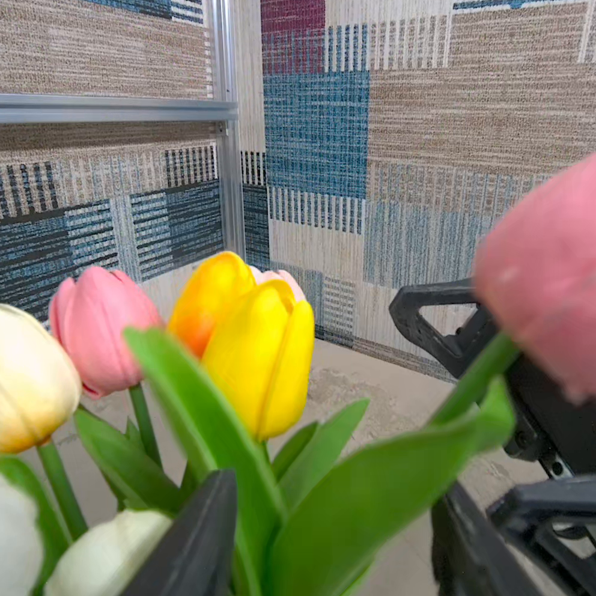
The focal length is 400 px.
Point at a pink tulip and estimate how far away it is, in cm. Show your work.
Location: (96, 306)
Edge pixels: (79, 277), (139, 382)
Apparent size = √((139 − 79)² + (382 − 277)²) = 121 px
Real size ≈ 3.7 cm
Distance from the camera = focal length × real size / apparent size = 400 × 3.7 / 121 = 12.2 cm
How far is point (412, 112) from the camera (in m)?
0.61
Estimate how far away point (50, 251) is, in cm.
57.4
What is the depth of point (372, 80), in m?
0.63
